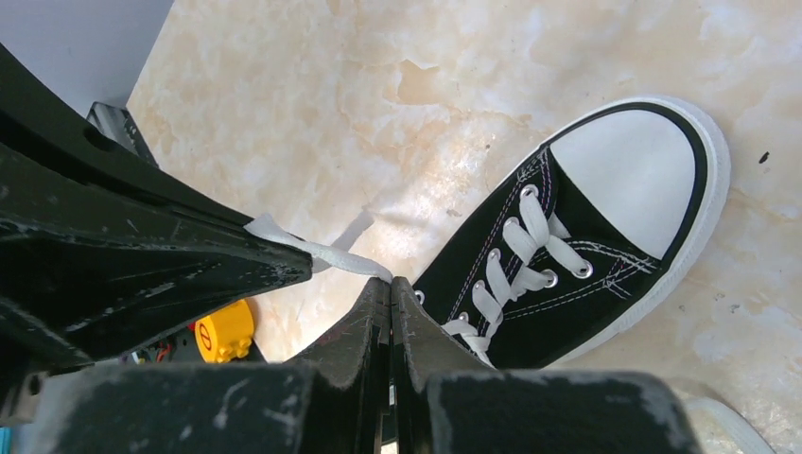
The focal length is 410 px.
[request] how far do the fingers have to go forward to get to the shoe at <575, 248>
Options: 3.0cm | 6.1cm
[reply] 3.0cm
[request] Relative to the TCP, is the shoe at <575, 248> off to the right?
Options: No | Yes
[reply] Yes
